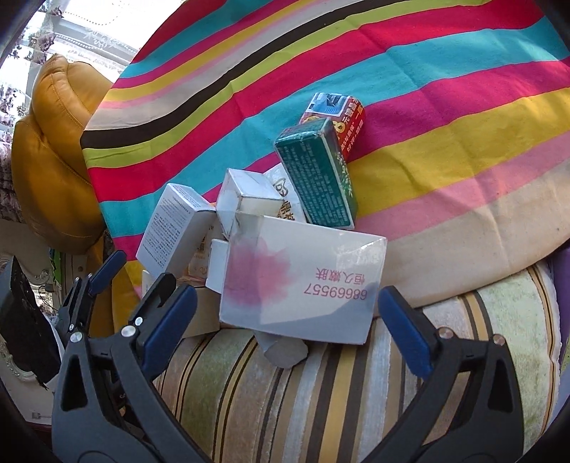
### Is the spot at (362, 116) or is the spot at (268, 130) the farther one from the camera?
spot at (268, 130)

### Is the spot at (284, 145) or is the spot at (200, 92) the farther one from the camera?
spot at (200, 92)

### Is the spot at (384, 212) or is the spot at (239, 243) the farther one from the camera?
spot at (384, 212)

### Between the spot at (239, 243) and the spot at (362, 116), what's the distance (millimetres)?
128

### Give me the depth of the spot at (195, 200). In millimetres, please.
170

### In three-dimensional space, how far apart are the spot at (200, 92) and the spot at (195, 200) (millimetres)?
264

### Measure how far the spot at (384, 212) and the spot at (284, 145) are from each other. In millimetres, please.
83

